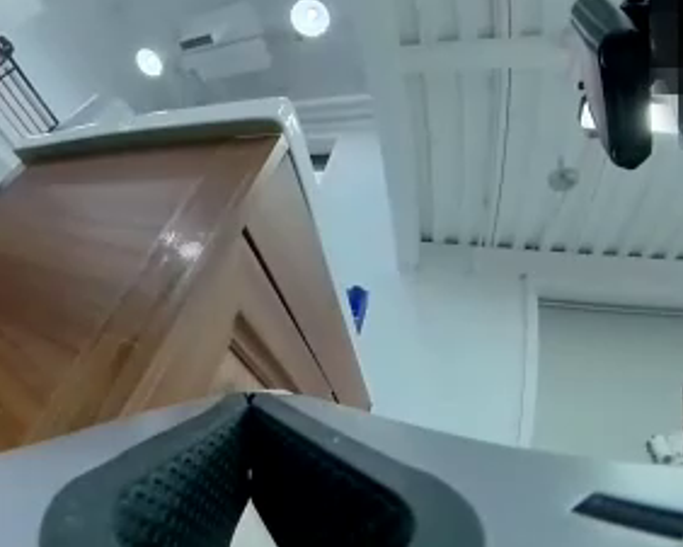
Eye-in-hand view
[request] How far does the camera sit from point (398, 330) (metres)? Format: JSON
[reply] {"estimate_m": 3.50}
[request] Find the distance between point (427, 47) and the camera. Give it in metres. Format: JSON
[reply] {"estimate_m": 2.13}
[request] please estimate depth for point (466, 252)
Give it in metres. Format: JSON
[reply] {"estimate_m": 3.83}
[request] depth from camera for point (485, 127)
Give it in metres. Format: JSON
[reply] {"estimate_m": 2.63}
